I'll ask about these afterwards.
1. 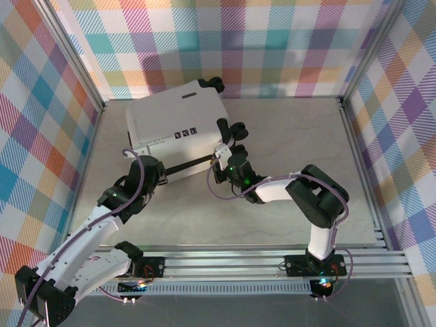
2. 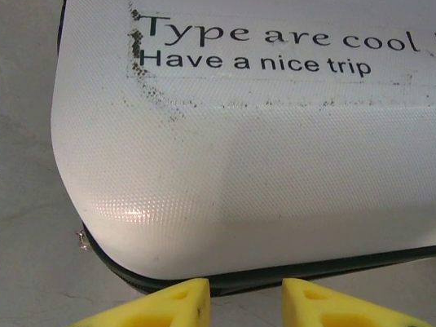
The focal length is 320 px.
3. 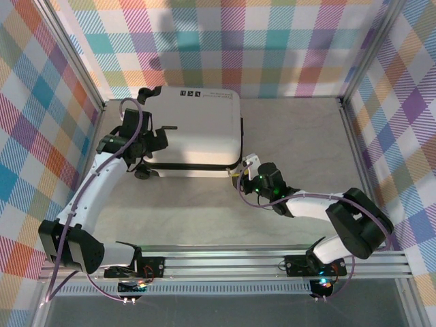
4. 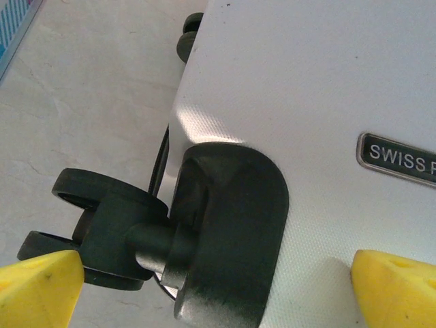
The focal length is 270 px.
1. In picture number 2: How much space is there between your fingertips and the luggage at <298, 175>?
roughly 4.0 cm
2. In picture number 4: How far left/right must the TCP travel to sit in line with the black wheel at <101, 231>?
Looks like 4.3 cm to the left.
